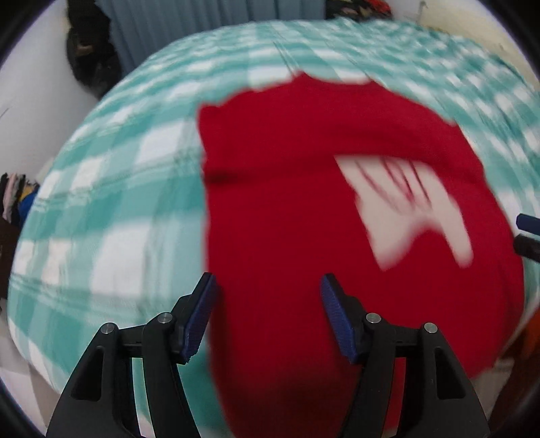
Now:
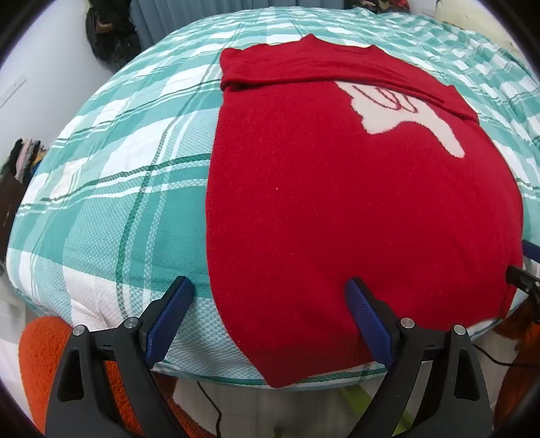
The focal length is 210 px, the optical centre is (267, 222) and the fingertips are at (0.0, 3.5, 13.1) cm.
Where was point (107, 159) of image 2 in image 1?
[92, 267]
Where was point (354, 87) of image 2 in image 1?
[358, 168]
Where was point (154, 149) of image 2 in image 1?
[140, 276]
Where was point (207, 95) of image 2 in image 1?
[187, 185]
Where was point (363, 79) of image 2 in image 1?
[369, 153]
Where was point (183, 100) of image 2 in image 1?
[160, 186]
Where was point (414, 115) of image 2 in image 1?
[426, 209]
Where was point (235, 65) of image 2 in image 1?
[217, 140]
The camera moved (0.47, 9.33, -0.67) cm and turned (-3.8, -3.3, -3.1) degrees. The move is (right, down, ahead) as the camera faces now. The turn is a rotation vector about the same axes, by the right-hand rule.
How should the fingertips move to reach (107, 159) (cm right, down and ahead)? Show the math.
In image 1: (92, 267)
Lens distortion: too large to triangulate
Depth by eye ≈ 17.0 cm
Right of the camera ≈ -17.2 cm
Down from the camera ≈ -6.8 cm
Offset = (right, down, depth) - fingertips = (-17.2, -6.8, 17.0) - (0.0, 3.5, 13.1) = (-17.2, -10.3, 3.9) cm
If I closed now, would that point be between the fingertips? no
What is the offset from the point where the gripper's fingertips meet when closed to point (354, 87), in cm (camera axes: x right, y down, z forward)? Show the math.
In image 1: (358, 168)
Lens distortion: too large to triangulate
Depth by eye ≈ 17.7 cm
Right of the camera ≈ 9.4 cm
Down from the camera ≈ -14.6 cm
Offset = (right, down, depth) - fingertips = (9.4, -14.6, 17.7) - (0.0, 3.5, 13.1) = (9.4, -18.1, 4.6) cm
If I closed now, would that point be between the fingertips? no
